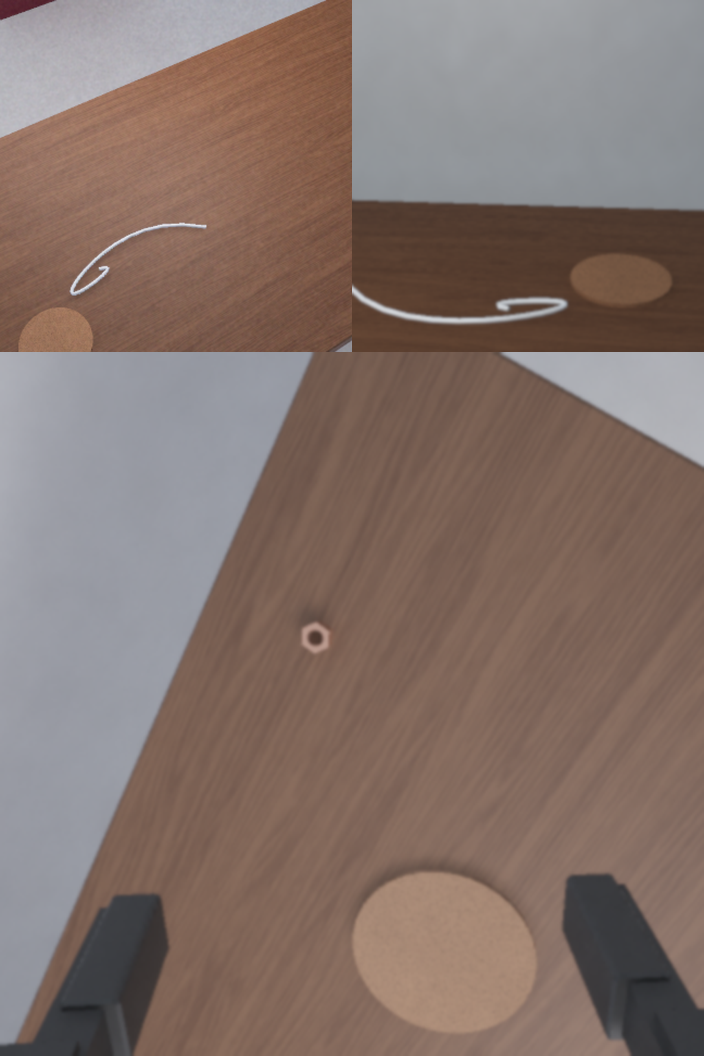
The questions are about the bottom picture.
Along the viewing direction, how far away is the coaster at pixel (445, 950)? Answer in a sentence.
The depth of the coaster at pixel (445, 950) is 14.8 inches.
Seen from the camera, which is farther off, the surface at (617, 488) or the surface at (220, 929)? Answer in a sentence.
Comparing how far the surface at (617, 488) and the surface at (220, 929) are from the camera, the farther is the surface at (220, 929).
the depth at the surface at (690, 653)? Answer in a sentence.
Relative to the camera, the surface at (690, 653) sits at a depth of 12.0 inches.
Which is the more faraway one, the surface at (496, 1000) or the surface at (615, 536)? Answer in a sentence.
Seen from the camera, of the surface at (496, 1000) and the surface at (615, 536) the further one is the surface at (496, 1000).
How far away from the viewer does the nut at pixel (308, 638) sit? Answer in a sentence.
The z-distance from the camera to the nut at pixel (308, 638) is 13.6 inches.
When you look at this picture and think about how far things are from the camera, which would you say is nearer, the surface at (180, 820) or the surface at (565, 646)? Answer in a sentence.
Comparing how far the surface at (180, 820) and the surface at (565, 646) are from the camera, the nearer is the surface at (565, 646).
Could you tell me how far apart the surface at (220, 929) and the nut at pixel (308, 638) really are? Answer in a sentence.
The straight-line distance between the surface at (220, 929) and the nut at pixel (308, 638) is 7.1 inches.
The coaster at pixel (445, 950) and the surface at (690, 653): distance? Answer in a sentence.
The segment joining the coaster at pixel (445, 950) and the surface at (690, 653) has a length of 7.5 inches.
